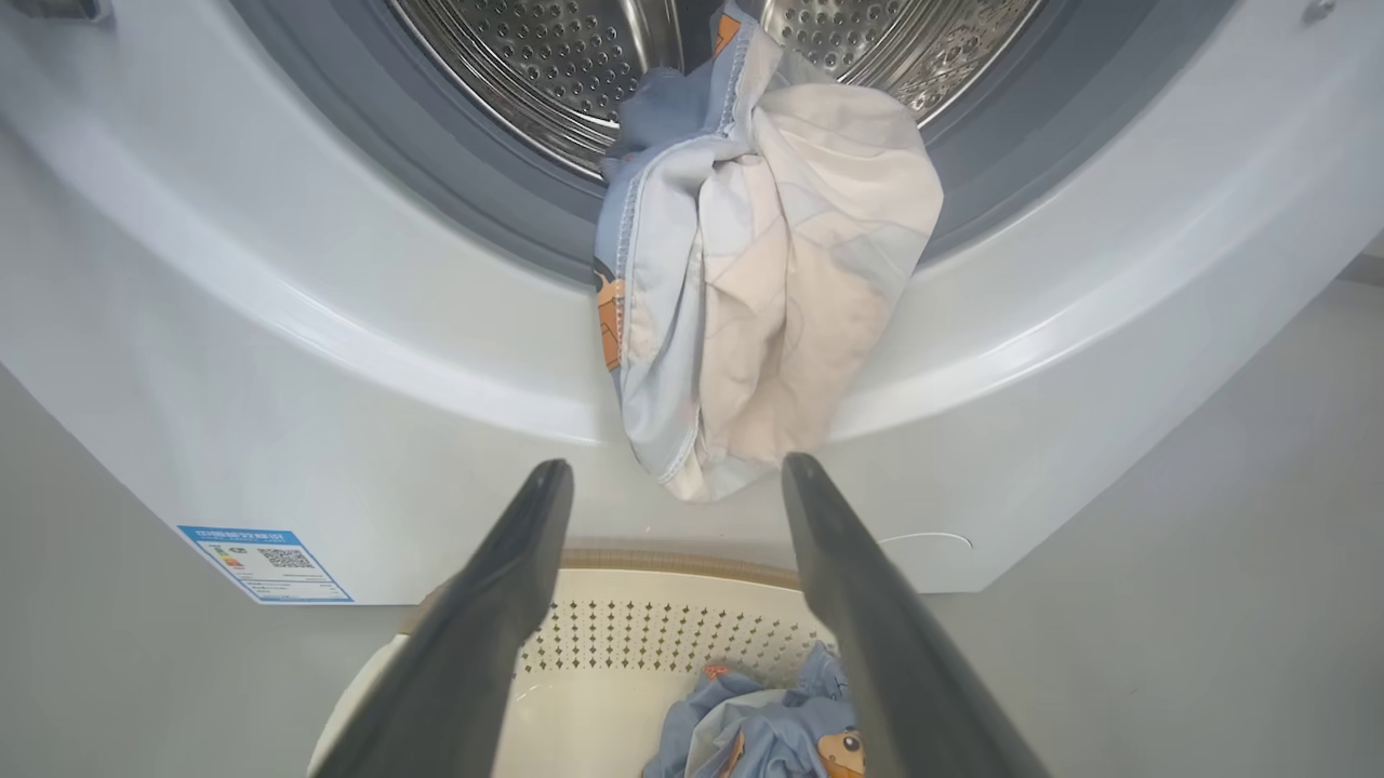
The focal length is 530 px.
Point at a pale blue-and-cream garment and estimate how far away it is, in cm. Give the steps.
Pixel: (756, 282)
Opposite edges: (607, 194), (876, 343)
Span in the image = sqrt((876 - 607)^2 + (343 - 194)^2) = 308 px
Actual span ≈ 11.9 cm
Depth = focal length * actual span / span in the image = 530 * 11.9 / 308 = 20.5 cm
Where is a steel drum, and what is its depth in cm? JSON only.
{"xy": [519, 55], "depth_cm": 40.9}
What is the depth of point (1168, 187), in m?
0.190
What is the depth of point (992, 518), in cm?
33.6
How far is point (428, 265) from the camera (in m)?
0.194
